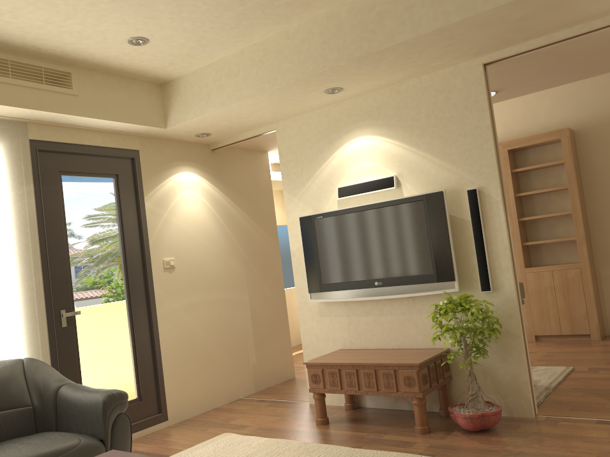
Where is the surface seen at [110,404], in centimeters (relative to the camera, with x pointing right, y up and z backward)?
(-117, -106, -340)

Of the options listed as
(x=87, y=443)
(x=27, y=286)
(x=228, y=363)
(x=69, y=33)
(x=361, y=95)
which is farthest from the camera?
(x=228, y=363)

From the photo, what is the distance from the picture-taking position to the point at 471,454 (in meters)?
3.42

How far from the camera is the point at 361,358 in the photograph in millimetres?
4346

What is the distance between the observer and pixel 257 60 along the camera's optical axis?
436 cm

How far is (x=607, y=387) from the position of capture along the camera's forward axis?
177 inches

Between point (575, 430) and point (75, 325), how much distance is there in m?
3.67

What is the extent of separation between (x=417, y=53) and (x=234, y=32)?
1.32 metres

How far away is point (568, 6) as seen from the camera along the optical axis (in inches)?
133

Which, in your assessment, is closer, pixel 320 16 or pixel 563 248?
pixel 320 16

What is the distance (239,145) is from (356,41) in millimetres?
2464

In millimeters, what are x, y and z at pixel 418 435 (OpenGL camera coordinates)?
(778, -1427, -3898)

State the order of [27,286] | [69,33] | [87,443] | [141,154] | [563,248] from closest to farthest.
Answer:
1. [87,443]
2. [69,33]
3. [27,286]
4. [141,154]
5. [563,248]

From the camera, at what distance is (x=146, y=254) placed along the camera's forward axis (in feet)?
16.5

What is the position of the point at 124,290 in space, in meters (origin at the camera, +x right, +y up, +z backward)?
(-1.55, -0.53, -4.87)

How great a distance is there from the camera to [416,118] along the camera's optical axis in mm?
4431

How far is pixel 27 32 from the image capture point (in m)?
3.72

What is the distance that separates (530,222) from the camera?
278 inches

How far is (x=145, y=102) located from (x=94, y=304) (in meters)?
1.75

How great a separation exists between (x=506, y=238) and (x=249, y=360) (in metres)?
3.02

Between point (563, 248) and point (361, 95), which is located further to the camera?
point (563, 248)

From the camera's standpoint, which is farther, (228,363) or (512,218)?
(512,218)

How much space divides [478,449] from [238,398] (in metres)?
2.81
